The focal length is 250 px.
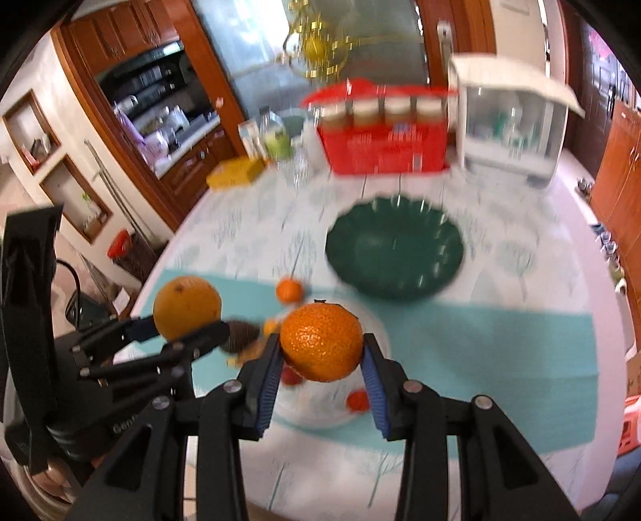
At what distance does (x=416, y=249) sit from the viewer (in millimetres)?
399

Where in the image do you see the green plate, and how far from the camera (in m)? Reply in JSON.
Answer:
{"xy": [395, 251], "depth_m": 0.409}

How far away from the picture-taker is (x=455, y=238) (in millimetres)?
372

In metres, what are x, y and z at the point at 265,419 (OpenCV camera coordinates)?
(-0.018, 0.047, 0.069)

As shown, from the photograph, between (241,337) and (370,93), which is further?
(370,93)

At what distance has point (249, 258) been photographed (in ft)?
1.65

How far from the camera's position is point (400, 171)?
52.7cm

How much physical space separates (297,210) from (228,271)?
0.21m

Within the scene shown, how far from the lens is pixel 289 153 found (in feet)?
2.20

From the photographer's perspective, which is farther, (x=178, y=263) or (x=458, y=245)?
(x=178, y=263)

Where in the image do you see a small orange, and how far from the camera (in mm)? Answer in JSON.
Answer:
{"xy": [321, 341], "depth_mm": 98}

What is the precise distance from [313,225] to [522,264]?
42.4 centimetres

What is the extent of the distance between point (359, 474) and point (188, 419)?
0.29 metres

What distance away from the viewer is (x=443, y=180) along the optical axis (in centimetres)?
49.2

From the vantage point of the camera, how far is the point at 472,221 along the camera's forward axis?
1.335 ft

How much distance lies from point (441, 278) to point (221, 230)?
52.0cm

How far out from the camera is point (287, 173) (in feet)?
1.95

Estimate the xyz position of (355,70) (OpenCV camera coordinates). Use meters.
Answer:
(0.094, -0.569, 0.498)

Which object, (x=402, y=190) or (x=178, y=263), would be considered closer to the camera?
(x=402, y=190)
